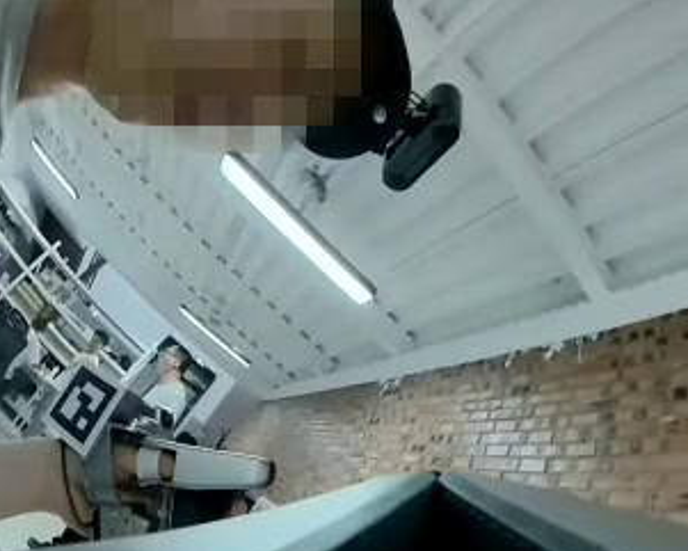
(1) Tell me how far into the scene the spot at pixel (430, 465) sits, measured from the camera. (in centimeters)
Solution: I'd estimate 144.1 centimeters.
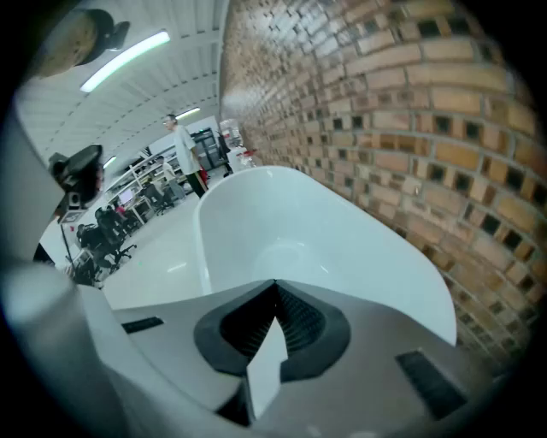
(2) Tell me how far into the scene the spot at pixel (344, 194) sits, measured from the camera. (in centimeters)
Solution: I'd estimate 54.5 centimeters.
